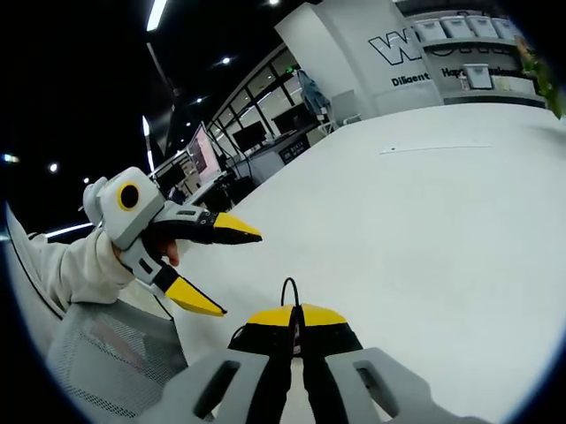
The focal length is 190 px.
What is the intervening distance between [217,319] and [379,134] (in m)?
0.684

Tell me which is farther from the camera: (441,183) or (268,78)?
(268,78)

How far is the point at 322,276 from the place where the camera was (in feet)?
0.686

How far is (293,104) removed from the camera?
323.8 centimetres

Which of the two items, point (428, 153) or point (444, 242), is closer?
point (444, 242)

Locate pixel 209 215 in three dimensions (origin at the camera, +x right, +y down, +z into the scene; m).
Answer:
(-0.082, -0.001, 0.176)

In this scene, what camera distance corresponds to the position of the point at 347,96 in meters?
1.889

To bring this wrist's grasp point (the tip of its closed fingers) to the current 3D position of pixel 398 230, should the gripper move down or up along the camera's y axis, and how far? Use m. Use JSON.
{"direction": "up", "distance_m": 0.045}

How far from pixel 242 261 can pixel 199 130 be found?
663 mm

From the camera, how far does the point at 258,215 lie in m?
0.464

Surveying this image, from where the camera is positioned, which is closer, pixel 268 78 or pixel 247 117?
pixel 268 78

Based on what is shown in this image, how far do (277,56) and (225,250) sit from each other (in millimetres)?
3865

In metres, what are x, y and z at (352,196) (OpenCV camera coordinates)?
(0.108, -0.037, 0.320)

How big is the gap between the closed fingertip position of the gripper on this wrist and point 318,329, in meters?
0.054

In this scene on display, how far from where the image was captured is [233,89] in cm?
342.7

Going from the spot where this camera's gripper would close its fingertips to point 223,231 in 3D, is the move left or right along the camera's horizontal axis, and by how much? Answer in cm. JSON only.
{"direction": "left", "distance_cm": 6.8}

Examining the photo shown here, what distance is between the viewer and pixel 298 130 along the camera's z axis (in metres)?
2.311

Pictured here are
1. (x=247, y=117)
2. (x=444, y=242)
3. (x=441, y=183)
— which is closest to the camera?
(x=444, y=242)

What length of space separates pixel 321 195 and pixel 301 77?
92.35 inches

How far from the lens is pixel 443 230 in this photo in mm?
159

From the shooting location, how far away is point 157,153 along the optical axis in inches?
143.37

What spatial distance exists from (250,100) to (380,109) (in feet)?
12.158

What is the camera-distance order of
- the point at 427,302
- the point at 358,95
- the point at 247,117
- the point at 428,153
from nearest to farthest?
the point at 427,302 < the point at 428,153 < the point at 358,95 < the point at 247,117

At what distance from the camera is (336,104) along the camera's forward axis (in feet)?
6.689

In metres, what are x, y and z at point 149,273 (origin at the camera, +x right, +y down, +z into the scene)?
(-0.127, 0.051, 0.128)

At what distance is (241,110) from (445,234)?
4765 millimetres

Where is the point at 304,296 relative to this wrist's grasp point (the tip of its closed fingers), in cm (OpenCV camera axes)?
(1.1, 2.6, 7.1)
